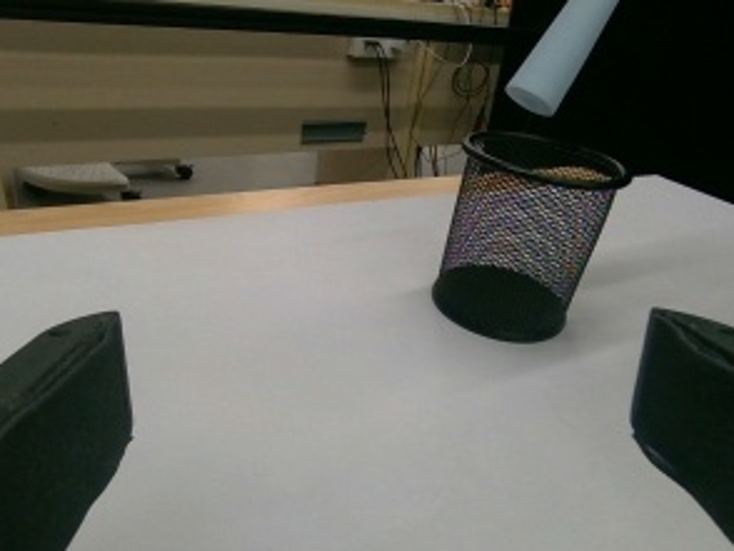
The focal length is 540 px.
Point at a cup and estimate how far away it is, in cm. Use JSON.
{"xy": [540, 183], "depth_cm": 26.3}
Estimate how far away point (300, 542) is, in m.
0.188
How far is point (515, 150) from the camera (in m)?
0.322
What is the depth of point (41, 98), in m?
1.213
